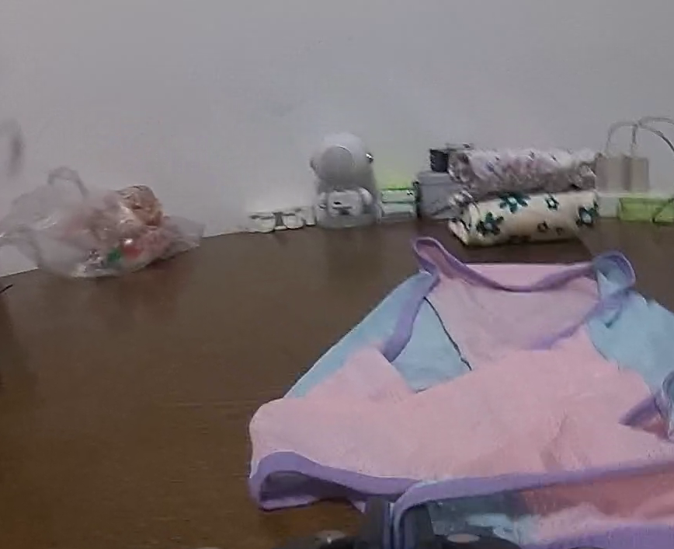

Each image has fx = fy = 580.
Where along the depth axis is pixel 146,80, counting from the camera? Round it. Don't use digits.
eighty-three centimetres
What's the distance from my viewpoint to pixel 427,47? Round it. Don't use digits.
eighty-one centimetres
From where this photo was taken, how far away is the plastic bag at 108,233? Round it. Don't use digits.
seventy-two centimetres
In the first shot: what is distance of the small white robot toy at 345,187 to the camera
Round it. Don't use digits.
eighty-two centimetres
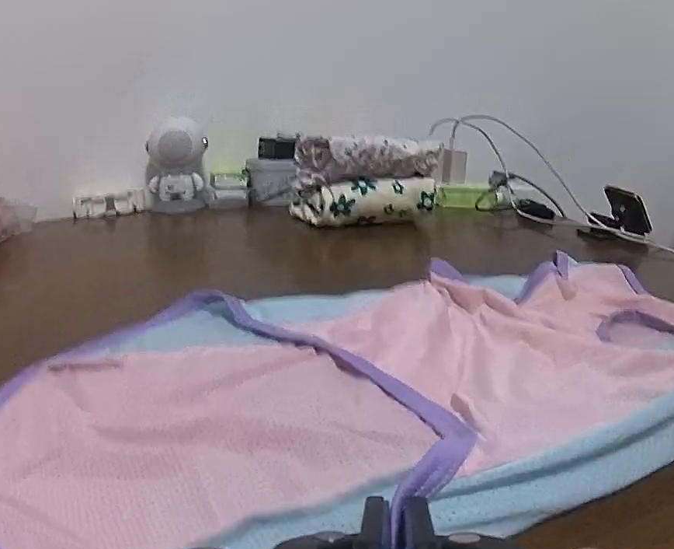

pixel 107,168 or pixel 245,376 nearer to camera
pixel 245,376
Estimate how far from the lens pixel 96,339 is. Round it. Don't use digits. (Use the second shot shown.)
thirty-three centimetres
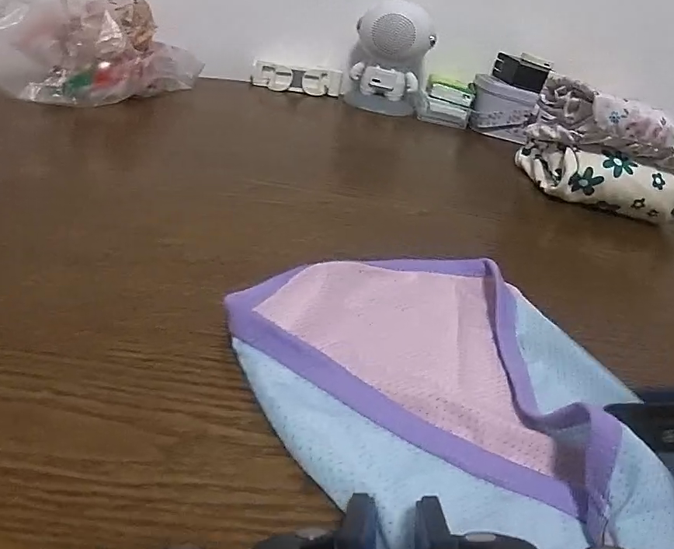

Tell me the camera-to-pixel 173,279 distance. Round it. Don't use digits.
twenty-seven centimetres
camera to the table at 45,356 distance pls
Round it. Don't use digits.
twenty centimetres
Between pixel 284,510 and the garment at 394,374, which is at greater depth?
the garment at 394,374
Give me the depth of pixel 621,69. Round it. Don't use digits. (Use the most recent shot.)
sixty-five centimetres
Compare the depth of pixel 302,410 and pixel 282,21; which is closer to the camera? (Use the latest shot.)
pixel 302,410
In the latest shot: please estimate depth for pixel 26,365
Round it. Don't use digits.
twenty centimetres
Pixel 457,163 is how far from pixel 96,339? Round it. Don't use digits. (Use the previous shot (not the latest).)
sixty-eight centimetres
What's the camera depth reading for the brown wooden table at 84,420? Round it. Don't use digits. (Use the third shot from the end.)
thirty-four centimetres
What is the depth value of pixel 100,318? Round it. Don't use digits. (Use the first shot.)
fifty-four centimetres
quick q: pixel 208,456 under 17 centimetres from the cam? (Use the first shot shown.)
nope
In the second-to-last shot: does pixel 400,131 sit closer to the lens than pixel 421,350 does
nope
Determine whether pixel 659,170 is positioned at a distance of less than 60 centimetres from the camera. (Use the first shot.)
nope
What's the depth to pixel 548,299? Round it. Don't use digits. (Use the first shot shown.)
forty-three centimetres
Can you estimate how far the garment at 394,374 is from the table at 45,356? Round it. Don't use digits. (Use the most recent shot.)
fourteen centimetres
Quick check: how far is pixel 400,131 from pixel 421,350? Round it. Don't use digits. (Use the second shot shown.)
sixty-nine centimetres
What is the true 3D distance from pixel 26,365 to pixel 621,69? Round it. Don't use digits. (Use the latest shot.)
seventy-three centimetres
